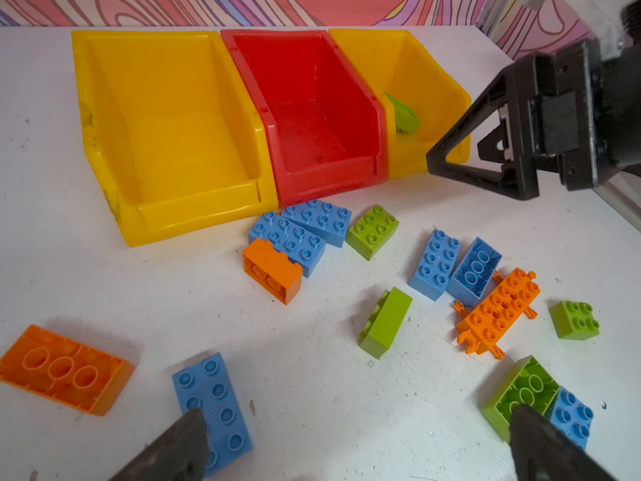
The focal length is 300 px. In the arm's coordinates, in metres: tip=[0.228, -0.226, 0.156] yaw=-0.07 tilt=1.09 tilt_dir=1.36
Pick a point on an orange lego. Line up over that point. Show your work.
Orange lego: pixel (50, 365)
Where the gripper would land: (301, 454)
Offset right in the image ≈ -0.163 m
Offset up in the image ≈ 0.043 m
Image right, in the arm's axes = (cos(yaw), sin(yaw)) = (cos(-0.07), sin(-0.07)) = (0.998, -0.070)
Image up, in the arm's axes = (-sin(yaw), cos(yaw)) = (0.070, 0.998)
Move = offset right × image right + offset up × image up = -0.163 × (0.998, -0.070) + 0.043 × (0.070, 0.998) = (-0.160, 0.054) m
Goal = tip + move = (0.228, -0.226) + (-0.160, 0.054) = (0.068, -0.172) m
Distance to move = √((-0.160)² + 0.054²) = 0.169 m
Lined up already (within 0.02 m)? 0.169 ≥ 0.02, so no
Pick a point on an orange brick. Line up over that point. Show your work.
Orange brick: pixel (268, 266)
Where the gripper would land: (301, 454)
Offset right in the image ≈ -0.040 m
Offset up in the image ≈ 0.117 m
Image right, in the arm's axes = (cos(yaw), sin(yaw)) = (cos(-0.07), sin(-0.07)) = (0.998, -0.070)
Image up, in the arm's axes = (-sin(yaw), cos(yaw)) = (0.070, 0.998)
Move = offset right × image right + offset up × image up = -0.040 × (0.998, -0.070) + 0.117 × (0.070, 0.998) = (-0.032, 0.120) m
Goal = tip + move = (0.228, -0.226) + (-0.032, 0.120) = (0.196, -0.106) m
Distance to move = √((-0.032)² + 0.120²) = 0.124 m
Lined up already (within 0.02 m)? 0.124 ≥ 0.02, so no
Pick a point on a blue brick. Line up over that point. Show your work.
Blue brick: pixel (203, 384)
Where the gripper would land: (301, 454)
Offset right in the image ≈ -0.072 m
Offset up in the image ≈ 0.036 m
Image right, in the arm's axes = (cos(yaw), sin(yaw)) = (cos(-0.07), sin(-0.07)) = (0.998, -0.070)
Image up, in the arm's axes = (-sin(yaw), cos(yaw)) = (0.070, 0.998)
Move = offset right × image right + offset up × image up = -0.072 × (0.998, -0.070) + 0.036 × (0.070, 0.998) = (-0.069, 0.041) m
Goal = tip + move = (0.228, -0.226) + (-0.069, 0.041) = (0.159, -0.185) m
Distance to move = √((-0.069)² + 0.041²) = 0.080 m
Lined up already (within 0.02 m)? 0.080 ≥ 0.02, so no
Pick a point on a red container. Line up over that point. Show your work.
Red container: pixel (322, 112)
Where the gripper would land: (301, 454)
Offset right in the image ≈ -0.007 m, after correcting for the viewing angle (in raw pixels, the point is right of the landing spot)
Offset up in the image ≈ 0.355 m
Image right, in the arm's axes = (cos(yaw), sin(yaw)) = (cos(-0.07), sin(-0.07)) = (0.998, -0.070)
Image up, in the arm's axes = (-sin(yaw), cos(yaw)) = (0.070, 0.998)
Move = offset right × image right + offset up × image up = -0.007 × (0.998, -0.070) + 0.355 × (0.070, 0.998) = (0.018, 0.355) m
Goal = tip + move = (0.228, -0.226) + (0.018, 0.355) = (0.246, 0.129) m
Distance to move = √(0.018² + 0.355²) = 0.355 m
Lined up already (within 0.02 m)? 0.355 ≥ 0.02, so no
